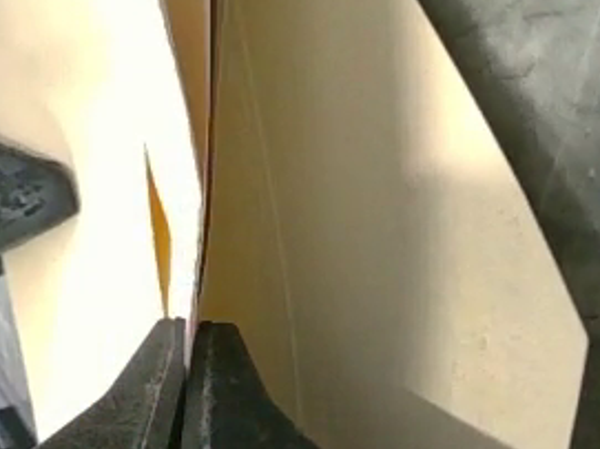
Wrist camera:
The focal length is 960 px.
How far into the scene is point [187, 211], counting from the camera? Report lengths in cm. around 13.4 centimetres
is point [129, 255] nearer to camera compared to point [211, 330] no
what depth is point [180, 339] at
Report lengths in cm. around 13.1 centimetres
How far is point [485, 330] from where the picture was taken? Report lengths in cm. around 11.6 centimetres
Need depth of point [342, 21] from the camera. Report lengths in cm. around 12.6 centimetres
Say the depth of point [514, 319]. Report lengths in cm. around 11.3 centimetres
